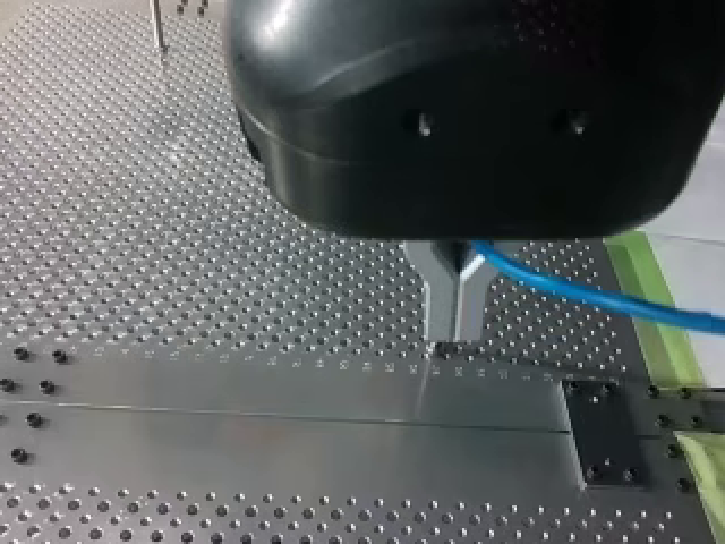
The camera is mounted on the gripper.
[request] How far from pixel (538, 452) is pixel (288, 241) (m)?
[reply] 0.315m
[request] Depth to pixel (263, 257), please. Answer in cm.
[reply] 67.3cm
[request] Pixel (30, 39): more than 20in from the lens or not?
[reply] yes
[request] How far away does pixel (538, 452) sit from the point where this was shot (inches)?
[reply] 21.2in
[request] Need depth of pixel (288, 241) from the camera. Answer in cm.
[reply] 69.2cm
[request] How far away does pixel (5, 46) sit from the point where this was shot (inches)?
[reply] 35.7in
